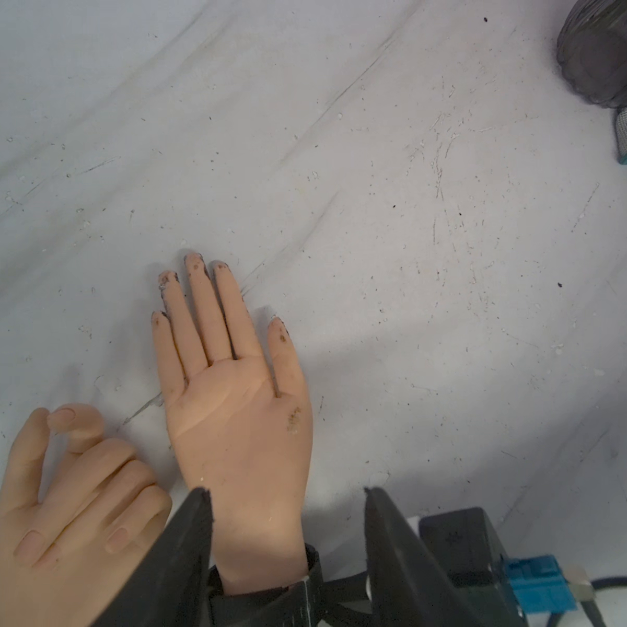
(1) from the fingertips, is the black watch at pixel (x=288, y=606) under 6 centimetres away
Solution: No.
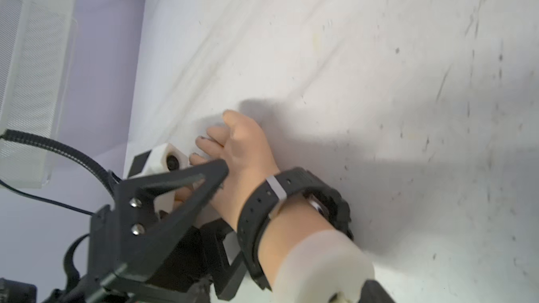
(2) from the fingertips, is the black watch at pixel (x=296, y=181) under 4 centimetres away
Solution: No.
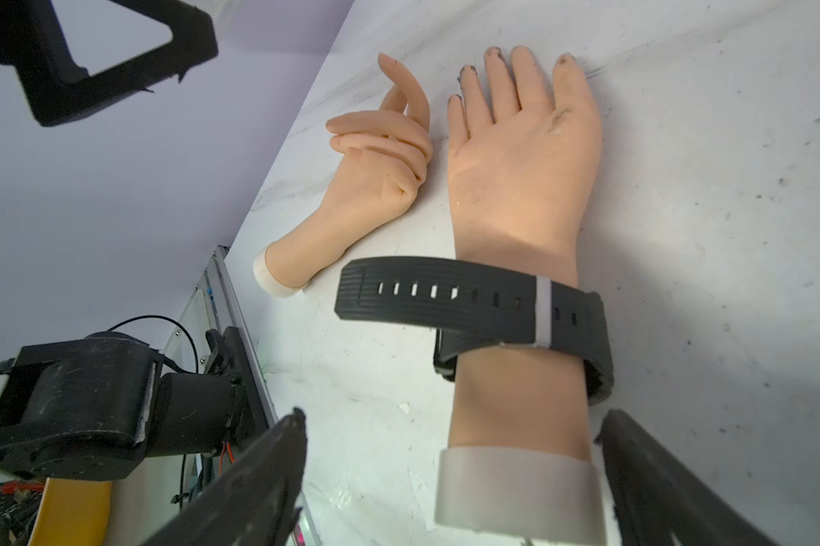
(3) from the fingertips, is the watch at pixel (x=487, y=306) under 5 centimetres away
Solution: Yes.
